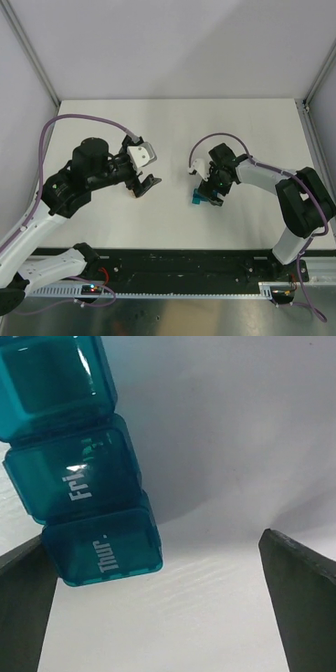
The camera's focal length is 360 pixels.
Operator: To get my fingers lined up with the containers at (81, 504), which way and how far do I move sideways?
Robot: 25 mm to the left to line up with the containers at (81, 504).
